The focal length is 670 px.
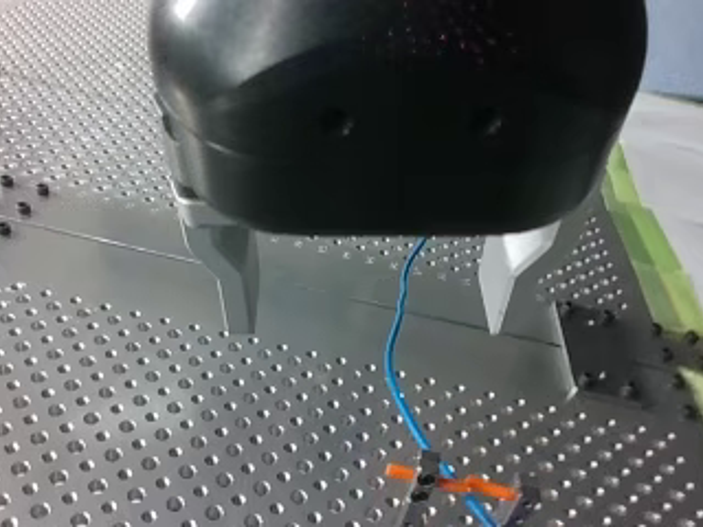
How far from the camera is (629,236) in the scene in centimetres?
66.0

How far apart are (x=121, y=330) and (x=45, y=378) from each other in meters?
0.057

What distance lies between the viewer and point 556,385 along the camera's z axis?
0.462 m

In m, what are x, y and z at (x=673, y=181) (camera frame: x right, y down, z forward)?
(0.377, -0.096, 0.806)

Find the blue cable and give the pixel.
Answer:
[389,348]

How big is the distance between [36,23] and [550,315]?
69.4 centimetres

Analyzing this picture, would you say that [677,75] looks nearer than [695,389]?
No

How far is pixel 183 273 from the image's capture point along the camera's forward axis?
0.480 m

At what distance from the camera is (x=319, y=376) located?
1.386 feet

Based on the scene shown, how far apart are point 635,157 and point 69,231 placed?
2.184ft

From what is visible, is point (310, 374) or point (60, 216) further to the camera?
point (60, 216)

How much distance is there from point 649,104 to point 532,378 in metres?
0.724

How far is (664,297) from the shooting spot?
0.582 metres

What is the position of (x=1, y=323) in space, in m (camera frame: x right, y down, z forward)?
(-0.216, 0.037, 0.404)

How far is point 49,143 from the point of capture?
0.590 meters

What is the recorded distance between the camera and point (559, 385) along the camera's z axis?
462mm

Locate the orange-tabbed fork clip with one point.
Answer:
[449, 484]

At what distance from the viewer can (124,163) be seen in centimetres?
58.8

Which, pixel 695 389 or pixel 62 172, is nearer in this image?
pixel 695 389
